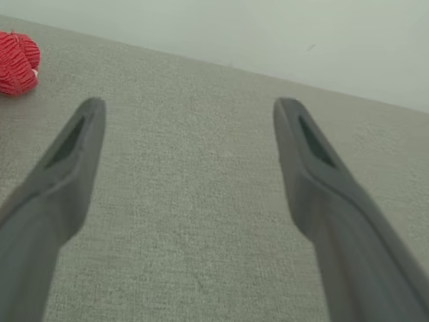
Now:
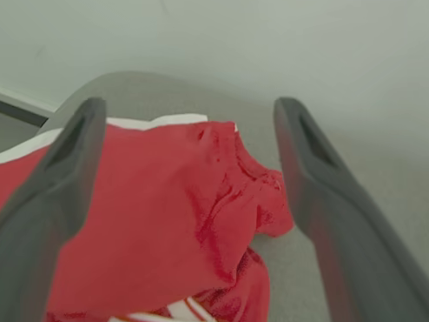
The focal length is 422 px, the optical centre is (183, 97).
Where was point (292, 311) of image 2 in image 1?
[29, 154]
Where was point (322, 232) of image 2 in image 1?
on the gripper
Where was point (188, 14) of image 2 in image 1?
out of view
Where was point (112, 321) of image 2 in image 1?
out of view
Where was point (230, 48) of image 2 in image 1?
out of view
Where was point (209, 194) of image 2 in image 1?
out of view
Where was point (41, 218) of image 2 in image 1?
on the gripper
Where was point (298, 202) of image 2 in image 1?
on the gripper
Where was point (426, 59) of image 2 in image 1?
out of view
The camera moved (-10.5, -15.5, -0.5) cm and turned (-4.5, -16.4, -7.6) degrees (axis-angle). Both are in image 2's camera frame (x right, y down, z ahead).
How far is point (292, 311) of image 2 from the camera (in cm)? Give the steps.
Match in image 1: (29, 154)
Lens distortion: small
Corrected for the turn = (29, 154) rotated by (4.5, 16.4, 7.6) degrees = (153, 106)
Shift in y = 106 - 311 = -205 px
Pixels from centre = 106 - 97 = 9 px
Depth = (focal length · move down - pixels from centre · move ahead) / shift = (422 · (-15.5) - 9 · (-0.5)) / (-205) = (-6541 - (-4.5)) / (-205) = -6536.5 / (-205) = 31.9 cm
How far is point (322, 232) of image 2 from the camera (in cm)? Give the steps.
Match in image 1: it moves with the camera, so can't triangulate
Estimated depth ≈ 7.7 cm
